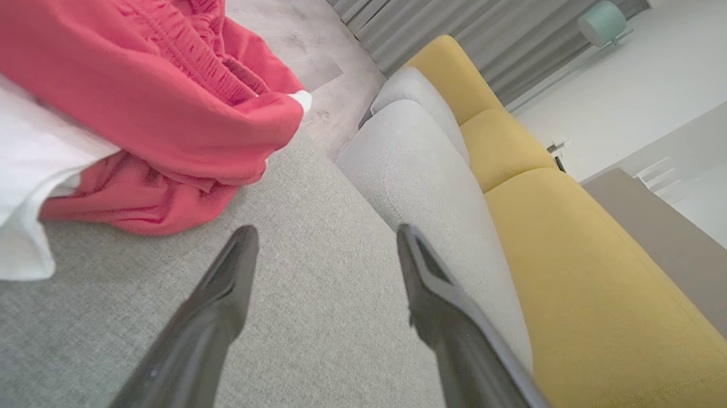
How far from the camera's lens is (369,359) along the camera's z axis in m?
0.25

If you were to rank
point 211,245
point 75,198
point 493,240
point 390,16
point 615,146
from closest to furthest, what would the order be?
point 75,198 → point 211,245 → point 493,240 → point 615,146 → point 390,16

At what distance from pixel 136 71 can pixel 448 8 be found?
12.052ft

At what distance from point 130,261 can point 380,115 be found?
4.219 feet

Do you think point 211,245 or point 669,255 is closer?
point 211,245

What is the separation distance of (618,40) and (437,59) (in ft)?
4.94

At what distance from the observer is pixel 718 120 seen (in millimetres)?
1632

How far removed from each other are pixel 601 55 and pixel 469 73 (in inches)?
45.25

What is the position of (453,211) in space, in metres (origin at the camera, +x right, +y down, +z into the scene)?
(0.197, 0.016, 0.809)

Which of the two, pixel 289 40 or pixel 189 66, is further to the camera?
pixel 289 40

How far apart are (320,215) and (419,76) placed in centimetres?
227.6

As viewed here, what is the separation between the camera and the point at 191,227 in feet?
0.61

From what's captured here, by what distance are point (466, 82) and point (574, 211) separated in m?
1.73

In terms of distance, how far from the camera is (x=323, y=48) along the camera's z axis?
2.22m

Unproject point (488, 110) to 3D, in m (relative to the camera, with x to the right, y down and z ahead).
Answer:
(0.890, -0.670, 2.634)

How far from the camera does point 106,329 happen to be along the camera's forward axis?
13.2 centimetres

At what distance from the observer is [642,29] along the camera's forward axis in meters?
2.84

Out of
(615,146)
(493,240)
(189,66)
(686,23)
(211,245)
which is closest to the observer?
(189,66)

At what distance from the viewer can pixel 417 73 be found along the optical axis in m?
2.42

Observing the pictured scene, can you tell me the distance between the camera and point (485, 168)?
1.88 metres

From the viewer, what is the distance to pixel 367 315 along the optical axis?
0.28 m

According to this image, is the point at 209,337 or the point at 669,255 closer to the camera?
the point at 209,337

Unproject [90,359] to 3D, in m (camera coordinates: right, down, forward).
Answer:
(-0.104, 0.060, 0.122)
